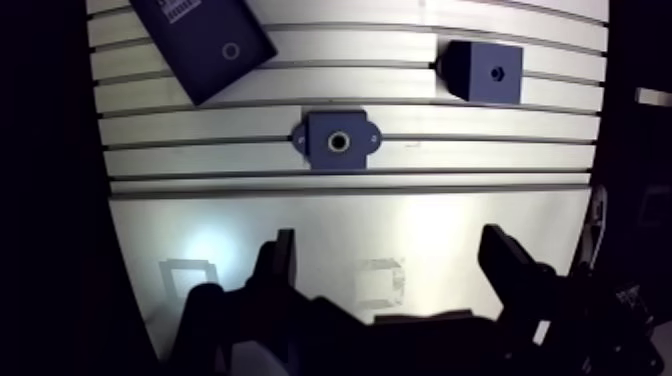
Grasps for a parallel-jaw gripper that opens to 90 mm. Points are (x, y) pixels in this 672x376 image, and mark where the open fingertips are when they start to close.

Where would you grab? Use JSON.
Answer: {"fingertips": [[477, 104], [481, 36]]}

